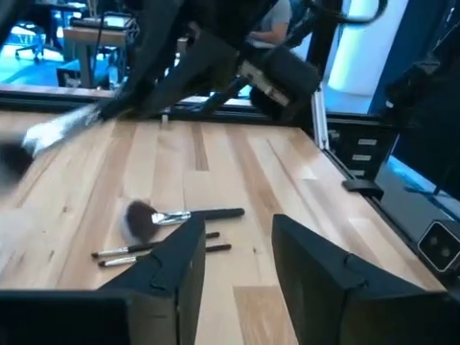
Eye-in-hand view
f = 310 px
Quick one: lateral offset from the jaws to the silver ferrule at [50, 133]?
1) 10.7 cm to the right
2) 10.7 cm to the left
2) 10.7 cm to the left
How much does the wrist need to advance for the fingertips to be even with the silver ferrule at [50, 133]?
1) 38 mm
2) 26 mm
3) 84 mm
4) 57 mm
3) 84 mm
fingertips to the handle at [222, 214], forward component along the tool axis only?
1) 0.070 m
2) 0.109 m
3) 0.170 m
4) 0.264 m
4) 0.264 m
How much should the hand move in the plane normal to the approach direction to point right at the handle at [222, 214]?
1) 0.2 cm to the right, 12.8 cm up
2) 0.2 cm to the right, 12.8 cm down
2) 0.2 cm to the right, 12.8 cm down
